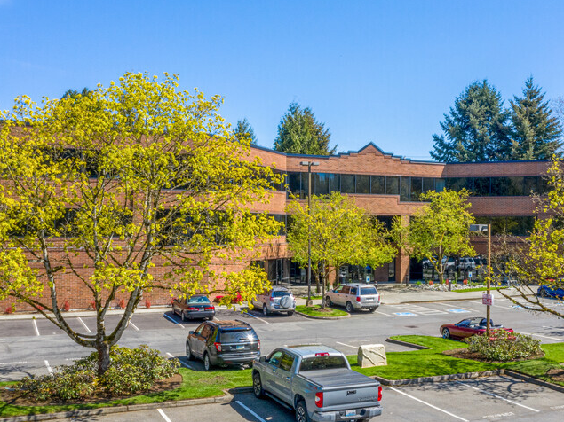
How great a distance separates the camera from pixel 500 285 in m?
50.5

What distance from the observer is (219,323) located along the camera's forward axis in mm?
22324

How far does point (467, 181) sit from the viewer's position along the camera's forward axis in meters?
56.3

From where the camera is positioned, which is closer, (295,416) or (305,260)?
(295,416)

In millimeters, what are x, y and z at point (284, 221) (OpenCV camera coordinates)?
(269, 853, 50392)

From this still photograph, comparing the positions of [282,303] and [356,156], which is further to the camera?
[356,156]

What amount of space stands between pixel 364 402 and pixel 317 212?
25.1 meters

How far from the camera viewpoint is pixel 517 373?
20.3 m

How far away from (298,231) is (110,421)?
31.6 metres

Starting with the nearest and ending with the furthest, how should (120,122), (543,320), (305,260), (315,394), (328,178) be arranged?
(315,394) → (120,122) → (543,320) → (305,260) → (328,178)

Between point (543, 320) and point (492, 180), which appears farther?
point (492, 180)

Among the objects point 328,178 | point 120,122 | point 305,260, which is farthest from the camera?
point 328,178

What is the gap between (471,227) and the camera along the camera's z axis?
82.4ft

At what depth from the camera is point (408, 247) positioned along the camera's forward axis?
52603 millimetres

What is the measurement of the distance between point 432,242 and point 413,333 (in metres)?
19.7

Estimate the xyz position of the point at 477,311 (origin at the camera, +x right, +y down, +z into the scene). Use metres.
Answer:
(12.95, 6.69, 38.98)

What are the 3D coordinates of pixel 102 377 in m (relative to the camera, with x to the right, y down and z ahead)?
(-4.99, 4.68, 17.47)

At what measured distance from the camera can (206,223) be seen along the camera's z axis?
59.1ft

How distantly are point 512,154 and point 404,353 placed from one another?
60448mm

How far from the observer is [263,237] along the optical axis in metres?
18.1

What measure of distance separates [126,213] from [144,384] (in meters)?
4.91

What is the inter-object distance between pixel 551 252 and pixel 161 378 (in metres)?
13.3

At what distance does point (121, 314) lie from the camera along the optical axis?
36931 millimetres
